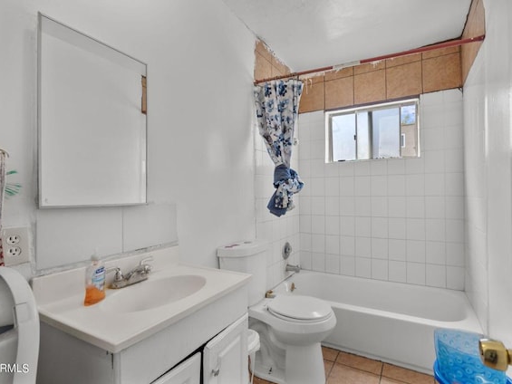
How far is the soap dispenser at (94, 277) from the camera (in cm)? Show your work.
Endpoints: (95, 254), (91, 305)
True size ≈ 18.6 cm
Apparent size = √((95 - 91)² + (305 - 254)²) = 51 px
Focal length ≈ 260 px
Distance from the camera = focal length · true size / apparent size = 260 · 18.6 / 51 = 94.8 cm
